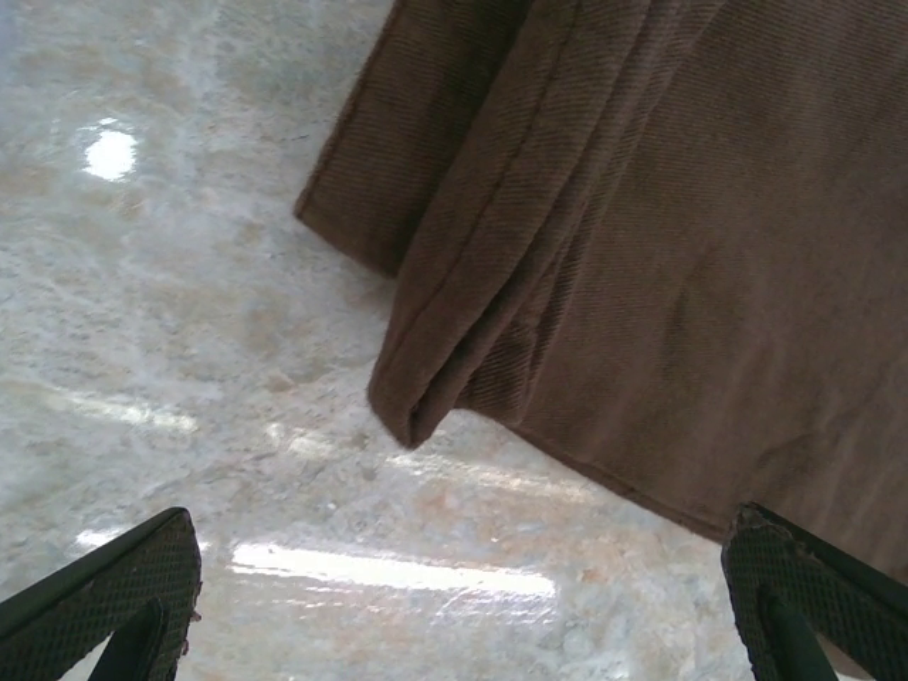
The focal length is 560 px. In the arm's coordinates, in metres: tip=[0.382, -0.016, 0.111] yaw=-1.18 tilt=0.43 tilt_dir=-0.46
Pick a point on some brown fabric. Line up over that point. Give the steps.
Brown fabric: at (632, 206)
Where the gripper would land: (363, 389)
Gap right in the picture ≈ 0.084 m
Gap up in the picture ≈ 0.059 m
Picture right, in the arm's axes = (cos(yaw), sin(yaw)) = (cos(-1.18), sin(-1.18)) = (0.381, -0.925)
Picture up, in the arm's axes = (-sin(yaw), cos(yaw)) = (0.925, 0.381)
Move = gap right · picture right + gap up · picture up = 0.084 · (0.381, -0.925) + 0.059 · (0.925, 0.381) = (0.087, -0.055) m
New position = tip + move = (0.382, -0.016) + (0.087, -0.055) = (0.469, -0.071) m
Distance to move = √(0.087² + (-0.055)²) = 0.103 m
Lined up to begin with (within 0.02 m)? 0.103 ≥ 0.02, so no
